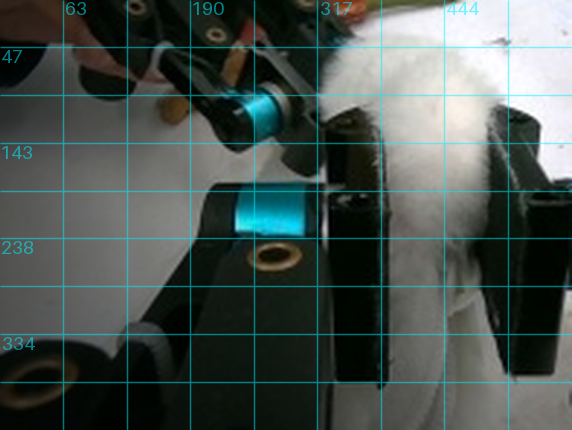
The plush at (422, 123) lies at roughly 9 centimetres from the camera.
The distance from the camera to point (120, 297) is 23 centimetres.
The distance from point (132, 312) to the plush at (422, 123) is 16 centimetres.
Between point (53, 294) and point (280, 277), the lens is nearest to point (280, 277).
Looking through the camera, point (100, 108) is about 31 centimetres away.
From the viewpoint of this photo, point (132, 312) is 23 centimetres away.
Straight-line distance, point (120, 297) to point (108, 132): 10 centimetres.
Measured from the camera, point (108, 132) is 30 centimetres away.
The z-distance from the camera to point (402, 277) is 10 centimetres.
